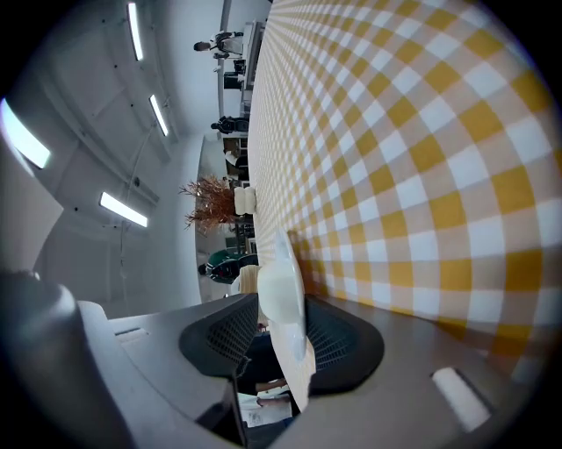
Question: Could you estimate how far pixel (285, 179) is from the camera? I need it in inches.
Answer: 6.3 in

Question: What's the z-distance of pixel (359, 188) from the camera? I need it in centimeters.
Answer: 5.7 cm

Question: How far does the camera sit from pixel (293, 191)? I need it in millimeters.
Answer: 139 mm

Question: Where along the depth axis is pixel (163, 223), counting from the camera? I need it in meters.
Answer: 2.917 m

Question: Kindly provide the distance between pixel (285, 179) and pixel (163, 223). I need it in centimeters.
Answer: 422.5 cm

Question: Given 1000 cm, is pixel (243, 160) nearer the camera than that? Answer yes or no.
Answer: yes

